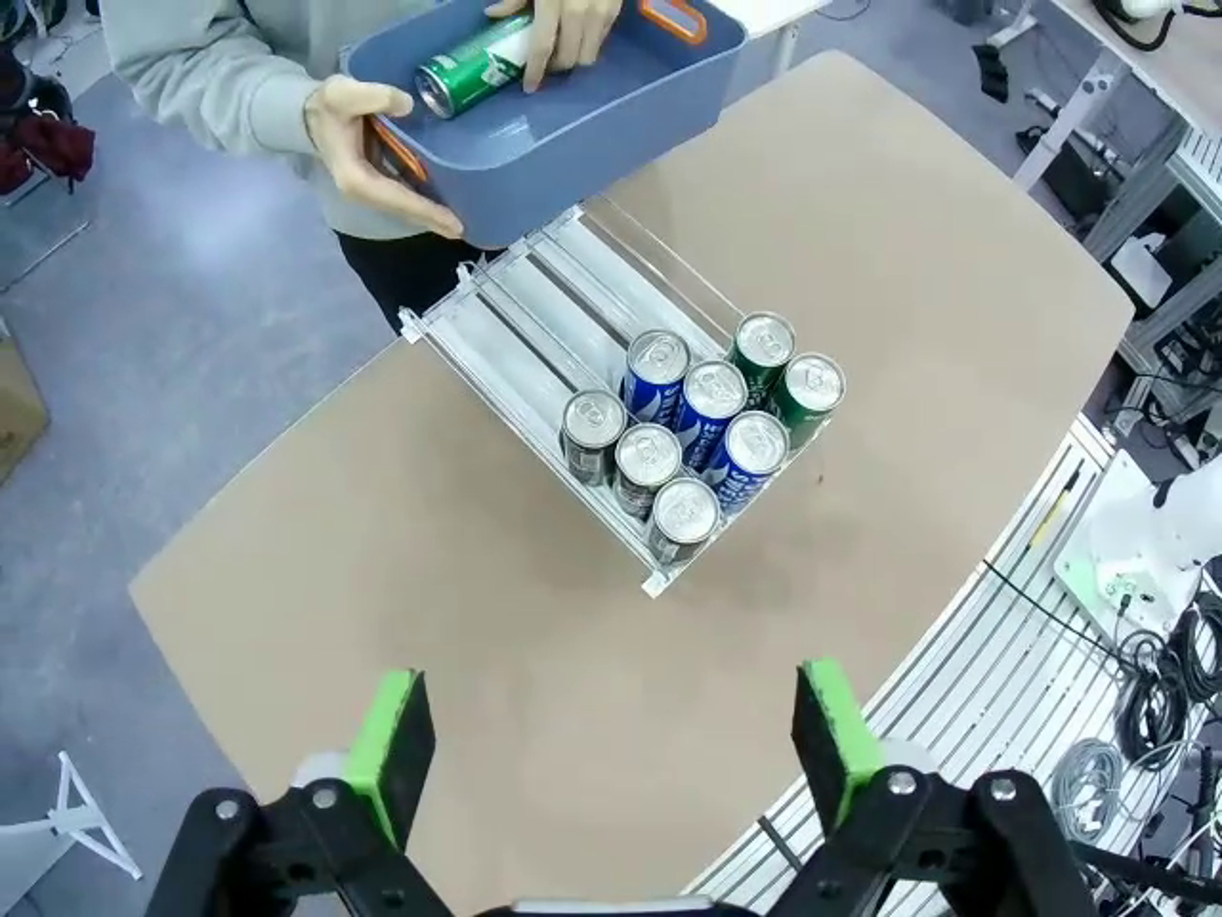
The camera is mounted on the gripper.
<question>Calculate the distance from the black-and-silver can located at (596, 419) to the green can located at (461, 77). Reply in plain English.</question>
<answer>The black-and-silver can located at (596, 419) and the green can located at (461, 77) sit about 29.6 centimetres from each other.</answer>
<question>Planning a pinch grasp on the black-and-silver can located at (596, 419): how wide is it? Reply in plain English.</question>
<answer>The black-and-silver can located at (596, 419) measures 4.5 centimetres across.</answer>
